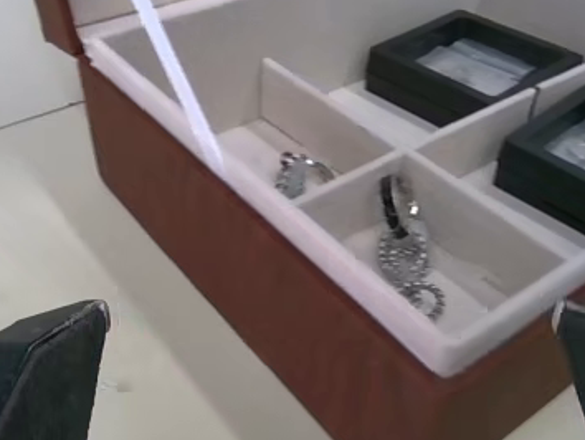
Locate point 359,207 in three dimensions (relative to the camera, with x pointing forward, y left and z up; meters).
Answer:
(0.217, -0.022, 0.004)

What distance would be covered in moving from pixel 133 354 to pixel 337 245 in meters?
0.08

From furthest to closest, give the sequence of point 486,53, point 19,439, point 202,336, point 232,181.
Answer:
point 486,53 > point 202,336 > point 232,181 > point 19,439

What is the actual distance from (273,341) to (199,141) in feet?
0.19

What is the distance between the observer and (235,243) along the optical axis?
6.88 inches

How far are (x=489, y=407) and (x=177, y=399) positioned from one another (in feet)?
0.28

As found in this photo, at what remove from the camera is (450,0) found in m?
0.32

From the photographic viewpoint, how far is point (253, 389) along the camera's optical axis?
0.18 meters

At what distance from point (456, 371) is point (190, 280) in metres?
0.11

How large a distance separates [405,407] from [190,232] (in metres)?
0.09

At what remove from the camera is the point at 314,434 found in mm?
173

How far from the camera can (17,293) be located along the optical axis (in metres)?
0.21

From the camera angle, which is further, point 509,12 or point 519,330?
point 509,12

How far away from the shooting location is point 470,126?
23.7 centimetres

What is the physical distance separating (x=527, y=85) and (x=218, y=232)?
15.6 centimetres

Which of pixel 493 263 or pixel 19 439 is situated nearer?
pixel 19 439

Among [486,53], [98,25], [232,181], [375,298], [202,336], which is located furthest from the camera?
[486,53]

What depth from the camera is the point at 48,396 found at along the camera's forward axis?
0.248 feet

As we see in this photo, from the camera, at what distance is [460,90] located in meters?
0.27

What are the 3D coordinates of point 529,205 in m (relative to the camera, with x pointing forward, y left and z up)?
(0.247, -0.089, 0.005)

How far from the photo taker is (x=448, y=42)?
0.32 m

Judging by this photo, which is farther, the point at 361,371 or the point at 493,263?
the point at 493,263

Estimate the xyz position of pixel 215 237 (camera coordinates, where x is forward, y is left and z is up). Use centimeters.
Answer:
(18.3, 2.2, -0.5)
